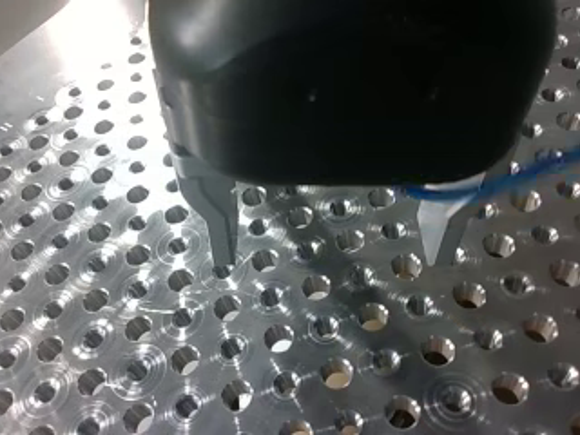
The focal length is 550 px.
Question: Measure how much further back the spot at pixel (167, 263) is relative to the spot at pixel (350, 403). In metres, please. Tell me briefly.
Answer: Around 0.038 meters, I think.

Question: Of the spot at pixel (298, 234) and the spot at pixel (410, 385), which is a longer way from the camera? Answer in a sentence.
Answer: The spot at pixel (298, 234) is more distant.

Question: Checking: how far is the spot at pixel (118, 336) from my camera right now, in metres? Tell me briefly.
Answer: Estimated at 0.170 meters.

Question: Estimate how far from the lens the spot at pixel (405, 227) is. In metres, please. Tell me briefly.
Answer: Approximately 0.178 meters.

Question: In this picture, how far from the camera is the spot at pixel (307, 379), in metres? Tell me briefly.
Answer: 0.152 meters, roughly.

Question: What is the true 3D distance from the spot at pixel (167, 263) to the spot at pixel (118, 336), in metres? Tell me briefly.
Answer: Estimated: 0.028 meters.

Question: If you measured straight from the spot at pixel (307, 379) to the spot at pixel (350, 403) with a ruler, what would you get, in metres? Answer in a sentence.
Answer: They're about 0.014 meters apart.

